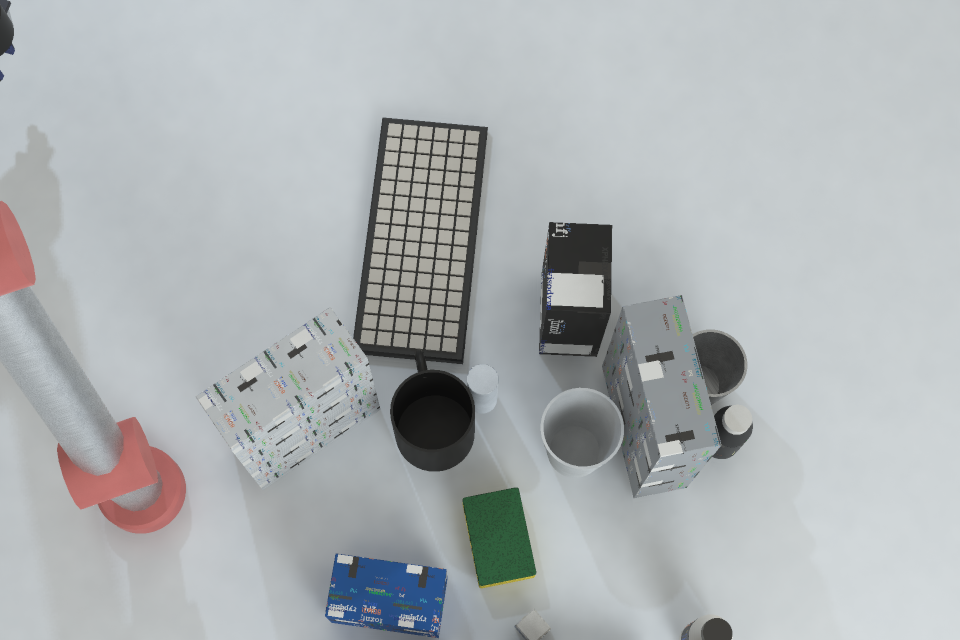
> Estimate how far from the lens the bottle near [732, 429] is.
4.7 feet
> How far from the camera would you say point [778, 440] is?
5.0 feet
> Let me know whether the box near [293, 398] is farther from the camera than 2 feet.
Yes
